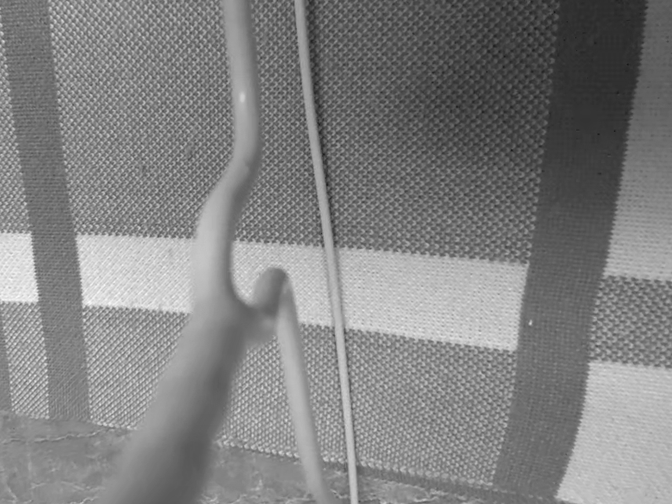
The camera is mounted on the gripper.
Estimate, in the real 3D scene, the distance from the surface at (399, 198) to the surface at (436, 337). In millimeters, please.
about 51 mm
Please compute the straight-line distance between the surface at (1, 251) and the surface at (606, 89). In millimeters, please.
about 236 mm
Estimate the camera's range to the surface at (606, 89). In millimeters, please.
about 178 mm
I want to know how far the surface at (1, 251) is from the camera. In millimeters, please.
about 212 mm
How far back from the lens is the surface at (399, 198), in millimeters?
about 193 mm
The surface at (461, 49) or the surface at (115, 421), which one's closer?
the surface at (461, 49)
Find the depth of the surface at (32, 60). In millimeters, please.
about 184 mm
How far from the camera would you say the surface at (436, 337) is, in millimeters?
about 209 mm
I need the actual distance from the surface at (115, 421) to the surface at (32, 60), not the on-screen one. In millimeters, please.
about 153 mm
